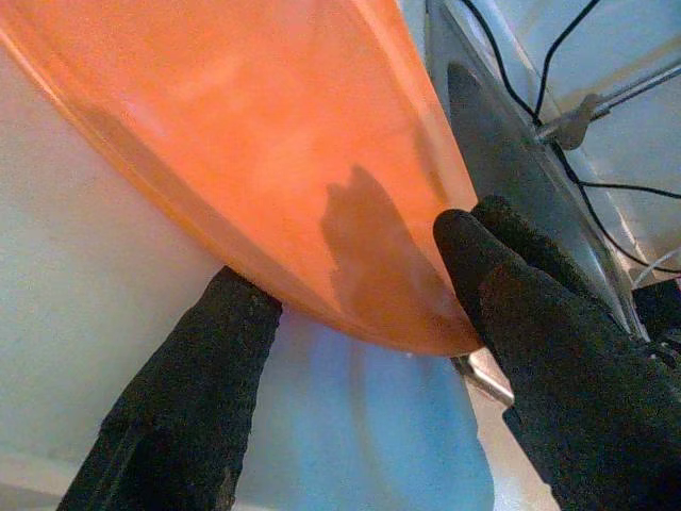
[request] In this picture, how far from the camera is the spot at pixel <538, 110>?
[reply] ~56.5 centimetres
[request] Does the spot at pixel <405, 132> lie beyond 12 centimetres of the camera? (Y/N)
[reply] Y
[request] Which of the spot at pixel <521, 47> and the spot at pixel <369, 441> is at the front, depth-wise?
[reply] the spot at pixel <369, 441>
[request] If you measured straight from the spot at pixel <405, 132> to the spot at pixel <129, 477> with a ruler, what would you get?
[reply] ~19.9 centimetres
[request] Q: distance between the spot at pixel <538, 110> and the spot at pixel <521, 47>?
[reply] ~8.6 centimetres
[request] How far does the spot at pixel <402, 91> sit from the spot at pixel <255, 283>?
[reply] ~18.5 centimetres
